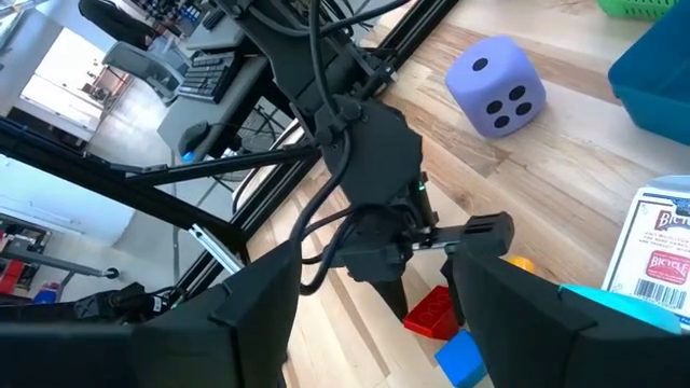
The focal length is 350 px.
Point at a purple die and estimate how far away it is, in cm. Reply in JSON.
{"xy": [494, 85], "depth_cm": 35.3}
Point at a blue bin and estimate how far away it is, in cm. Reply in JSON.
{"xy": [650, 71], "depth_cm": 30.5}
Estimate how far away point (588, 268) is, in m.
0.296
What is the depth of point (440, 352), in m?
0.315
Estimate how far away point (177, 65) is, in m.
3.257
